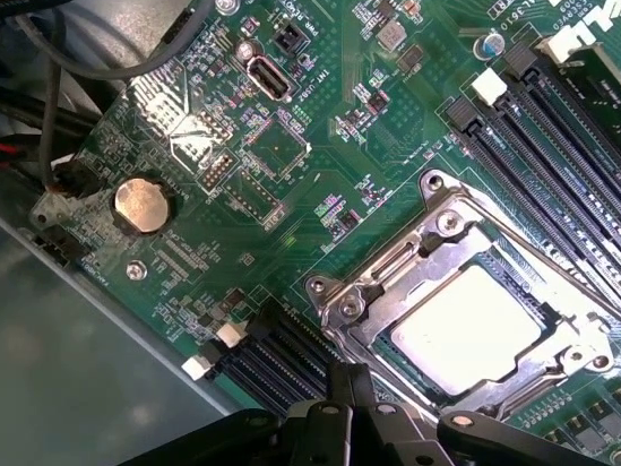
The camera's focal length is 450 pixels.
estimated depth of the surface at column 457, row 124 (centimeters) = 13
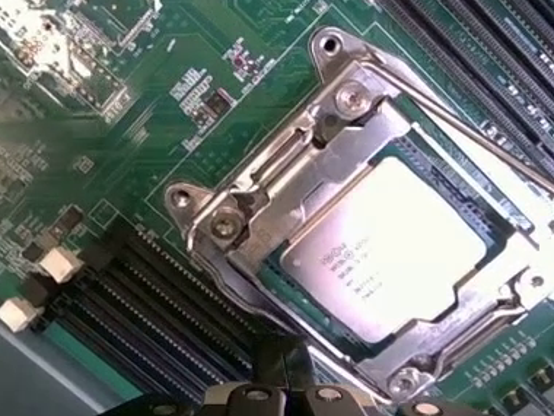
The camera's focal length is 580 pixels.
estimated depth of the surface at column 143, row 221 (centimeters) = 16
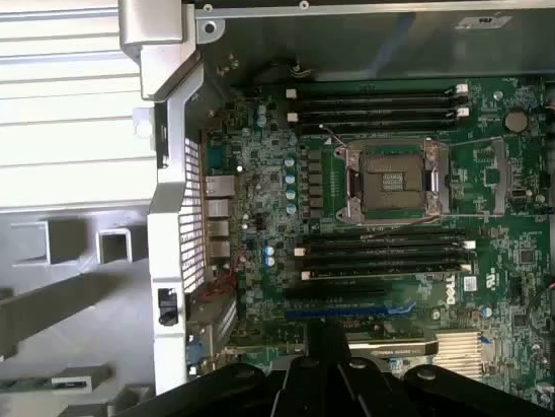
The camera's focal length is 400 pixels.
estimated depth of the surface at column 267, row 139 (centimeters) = 36
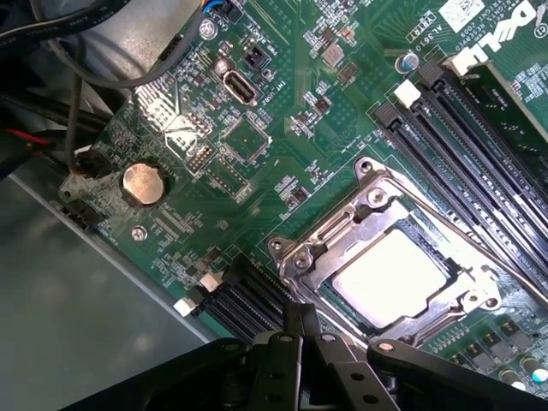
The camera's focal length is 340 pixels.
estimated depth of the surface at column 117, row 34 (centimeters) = 16
